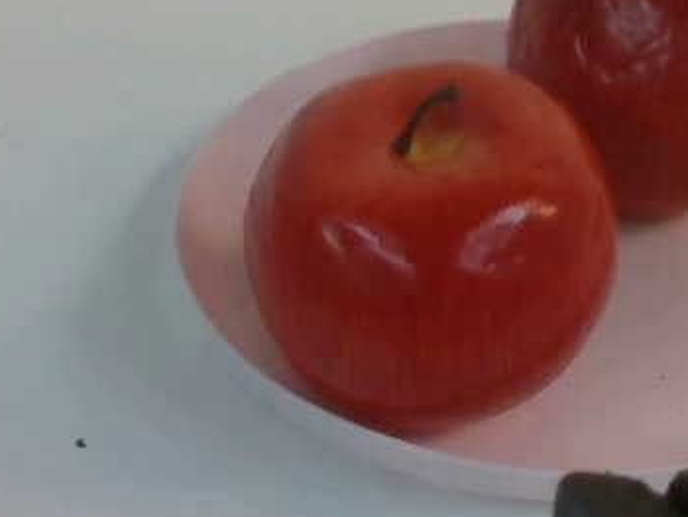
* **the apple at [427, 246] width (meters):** 0.075
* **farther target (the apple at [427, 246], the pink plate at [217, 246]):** pink plate
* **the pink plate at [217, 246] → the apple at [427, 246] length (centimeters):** 11.0
